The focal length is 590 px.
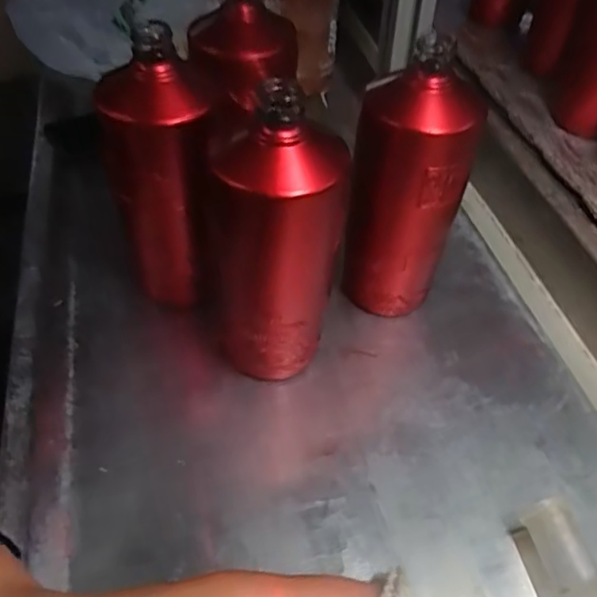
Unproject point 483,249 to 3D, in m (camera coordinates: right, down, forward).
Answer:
(0.177, -0.047, 0.568)

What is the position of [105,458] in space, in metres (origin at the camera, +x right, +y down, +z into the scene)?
(-0.129, 0.108, 0.399)

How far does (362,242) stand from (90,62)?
0.488m

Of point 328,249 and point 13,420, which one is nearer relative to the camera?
point 328,249

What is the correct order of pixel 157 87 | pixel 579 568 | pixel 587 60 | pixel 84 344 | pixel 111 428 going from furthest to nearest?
1. pixel 587 60
2. pixel 84 344
3. pixel 111 428
4. pixel 157 87
5. pixel 579 568

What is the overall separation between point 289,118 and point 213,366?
20.8 centimetres

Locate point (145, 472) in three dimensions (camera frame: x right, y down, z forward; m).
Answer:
(-0.102, 0.116, 0.397)

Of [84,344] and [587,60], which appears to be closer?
[84,344]

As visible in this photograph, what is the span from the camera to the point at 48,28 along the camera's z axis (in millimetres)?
716

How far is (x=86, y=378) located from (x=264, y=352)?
5.39 inches

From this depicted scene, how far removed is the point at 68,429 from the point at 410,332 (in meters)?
0.269

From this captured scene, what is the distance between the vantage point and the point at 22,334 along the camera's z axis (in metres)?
0.449

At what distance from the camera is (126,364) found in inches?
17.89

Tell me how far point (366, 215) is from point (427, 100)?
10.2 centimetres

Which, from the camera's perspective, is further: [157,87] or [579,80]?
[579,80]

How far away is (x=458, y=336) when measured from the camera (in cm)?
48.6

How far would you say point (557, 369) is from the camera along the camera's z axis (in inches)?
18.61

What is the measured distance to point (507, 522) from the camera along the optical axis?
15.13 inches

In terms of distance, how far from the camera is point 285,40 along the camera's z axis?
1.519 ft

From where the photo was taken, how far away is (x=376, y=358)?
1.536 feet

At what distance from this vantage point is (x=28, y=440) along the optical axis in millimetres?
399

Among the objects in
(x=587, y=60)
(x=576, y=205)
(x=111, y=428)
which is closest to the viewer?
(x=111, y=428)

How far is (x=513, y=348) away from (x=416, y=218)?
5.83 inches
